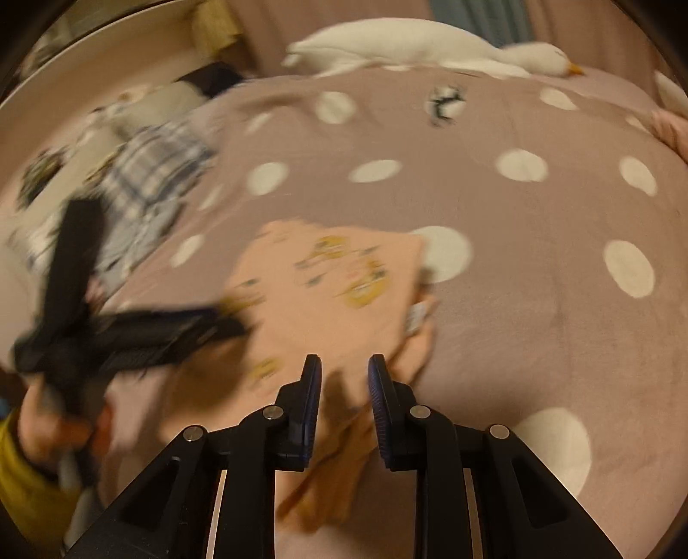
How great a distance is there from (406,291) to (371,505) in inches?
5.32

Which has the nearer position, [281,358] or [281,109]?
[281,358]

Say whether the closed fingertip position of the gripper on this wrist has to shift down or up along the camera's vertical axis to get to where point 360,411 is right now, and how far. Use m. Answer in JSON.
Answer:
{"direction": "down", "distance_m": 0.028}

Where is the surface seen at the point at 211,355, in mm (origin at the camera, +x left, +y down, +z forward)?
(113, 51, 202)

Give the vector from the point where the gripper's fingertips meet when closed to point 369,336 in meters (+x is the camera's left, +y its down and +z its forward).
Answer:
(-0.015, -0.012, 0.029)

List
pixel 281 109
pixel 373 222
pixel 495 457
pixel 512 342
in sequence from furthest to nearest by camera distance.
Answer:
pixel 281 109, pixel 373 222, pixel 512 342, pixel 495 457

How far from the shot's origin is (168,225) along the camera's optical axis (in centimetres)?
51.5

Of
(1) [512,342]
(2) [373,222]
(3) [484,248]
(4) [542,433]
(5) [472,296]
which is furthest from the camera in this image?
(2) [373,222]

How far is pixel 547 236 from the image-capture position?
7.48 inches

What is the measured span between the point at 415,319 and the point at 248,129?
1.816ft

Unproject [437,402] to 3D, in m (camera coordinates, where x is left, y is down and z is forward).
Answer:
(-0.059, 0.066, 0.148)

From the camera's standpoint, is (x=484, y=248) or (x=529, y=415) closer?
(x=529, y=415)

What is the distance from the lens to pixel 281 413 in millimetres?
76

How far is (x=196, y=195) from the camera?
1.859 feet

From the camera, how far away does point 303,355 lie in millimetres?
171

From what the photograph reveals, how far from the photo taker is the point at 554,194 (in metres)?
0.21

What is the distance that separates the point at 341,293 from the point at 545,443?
171 millimetres

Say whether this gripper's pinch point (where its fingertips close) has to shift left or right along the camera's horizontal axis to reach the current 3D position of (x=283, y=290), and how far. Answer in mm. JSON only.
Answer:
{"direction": "left", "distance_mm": 51}

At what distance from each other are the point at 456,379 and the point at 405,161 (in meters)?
0.31

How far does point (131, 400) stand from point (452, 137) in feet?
1.87

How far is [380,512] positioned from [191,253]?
0.45 metres

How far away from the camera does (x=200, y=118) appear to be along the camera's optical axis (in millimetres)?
661

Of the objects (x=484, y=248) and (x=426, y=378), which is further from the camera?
(x=484, y=248)

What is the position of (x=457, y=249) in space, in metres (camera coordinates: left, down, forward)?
(-0.103, -0.042, 0.220)

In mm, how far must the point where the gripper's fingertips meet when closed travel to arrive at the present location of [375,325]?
40

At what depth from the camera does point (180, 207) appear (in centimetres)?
58.1

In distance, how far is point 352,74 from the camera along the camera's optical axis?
389 mm
